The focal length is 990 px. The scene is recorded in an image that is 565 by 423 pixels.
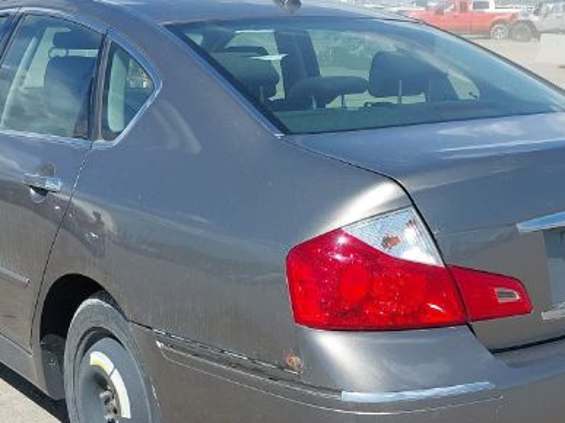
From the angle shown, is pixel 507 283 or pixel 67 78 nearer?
pixel 507 283

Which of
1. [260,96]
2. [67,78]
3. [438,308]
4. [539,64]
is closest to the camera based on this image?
[438,308]

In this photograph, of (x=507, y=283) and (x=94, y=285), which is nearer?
(x=507, y=283)

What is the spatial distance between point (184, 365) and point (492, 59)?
1.88 metres

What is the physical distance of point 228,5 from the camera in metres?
3.65

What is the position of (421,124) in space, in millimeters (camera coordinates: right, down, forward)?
(400, -249, 2869)

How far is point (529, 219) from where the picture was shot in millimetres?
2457

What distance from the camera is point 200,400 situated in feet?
8.66

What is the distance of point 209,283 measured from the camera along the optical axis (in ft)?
8.43

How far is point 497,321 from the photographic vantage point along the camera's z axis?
2.44 meters

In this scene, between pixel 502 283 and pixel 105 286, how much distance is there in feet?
3.92

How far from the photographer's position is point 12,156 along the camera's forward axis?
3485 millimetres

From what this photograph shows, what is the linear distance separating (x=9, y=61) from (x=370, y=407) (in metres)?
2.24

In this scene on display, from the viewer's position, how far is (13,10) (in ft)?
13.1

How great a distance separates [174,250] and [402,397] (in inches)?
30.4

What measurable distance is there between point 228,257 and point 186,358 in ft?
1.08

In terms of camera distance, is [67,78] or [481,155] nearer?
[481,155]

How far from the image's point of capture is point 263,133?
2.69m

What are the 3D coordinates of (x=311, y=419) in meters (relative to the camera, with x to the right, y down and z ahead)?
(0.07, 0.50, 2.36)

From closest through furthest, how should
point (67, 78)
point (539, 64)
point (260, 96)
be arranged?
point (260, 96)
point (67, 78)
point (539, 64)

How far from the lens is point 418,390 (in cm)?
231

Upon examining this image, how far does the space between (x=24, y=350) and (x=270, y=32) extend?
143 cm

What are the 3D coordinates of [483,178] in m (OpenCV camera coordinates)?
(0.50, -0.08, 2.45)
